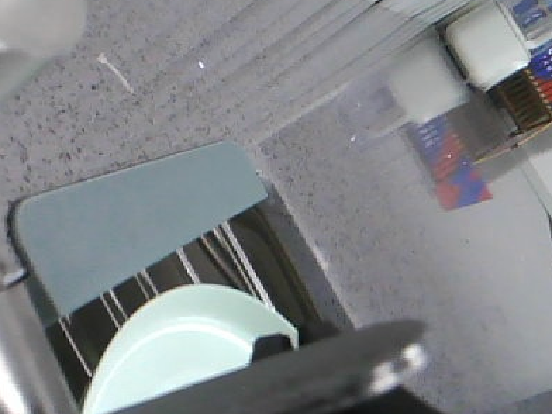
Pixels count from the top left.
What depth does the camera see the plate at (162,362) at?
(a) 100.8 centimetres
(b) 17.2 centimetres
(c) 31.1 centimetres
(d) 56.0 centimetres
(c)

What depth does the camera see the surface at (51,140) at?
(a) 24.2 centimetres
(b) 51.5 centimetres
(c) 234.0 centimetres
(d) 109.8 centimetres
(a)

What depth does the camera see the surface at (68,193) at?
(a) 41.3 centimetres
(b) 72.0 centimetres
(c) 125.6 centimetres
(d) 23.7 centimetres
(d)

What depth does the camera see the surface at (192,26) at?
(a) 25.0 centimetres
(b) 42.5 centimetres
(b)

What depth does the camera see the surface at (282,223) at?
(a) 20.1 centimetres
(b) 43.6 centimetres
(b)

